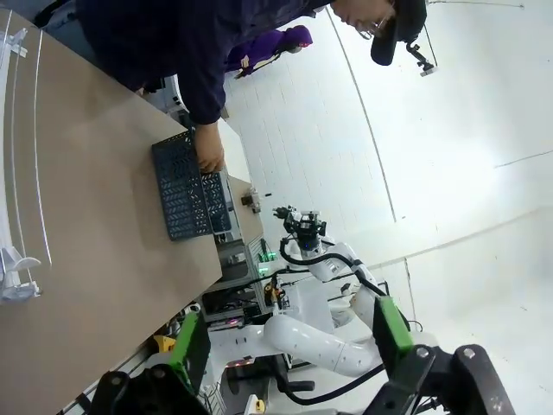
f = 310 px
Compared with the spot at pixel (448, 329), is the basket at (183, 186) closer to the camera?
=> Yes
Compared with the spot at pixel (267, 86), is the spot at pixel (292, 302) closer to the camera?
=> Yes
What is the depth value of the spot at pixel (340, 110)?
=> 4.56 m
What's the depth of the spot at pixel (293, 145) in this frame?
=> 4.64 m
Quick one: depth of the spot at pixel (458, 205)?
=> 4.30 m
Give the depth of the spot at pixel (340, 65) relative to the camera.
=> 4.58 m
